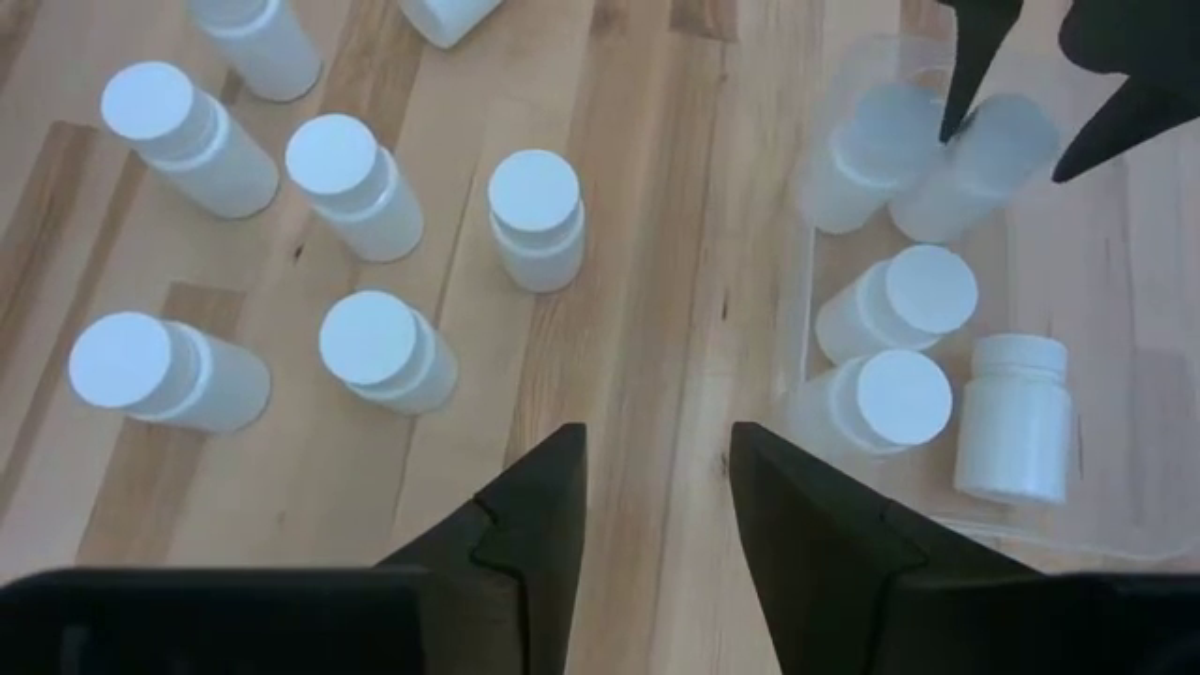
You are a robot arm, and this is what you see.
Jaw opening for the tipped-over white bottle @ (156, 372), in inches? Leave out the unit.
1.5
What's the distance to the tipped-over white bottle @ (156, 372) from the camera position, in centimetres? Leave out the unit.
21.6
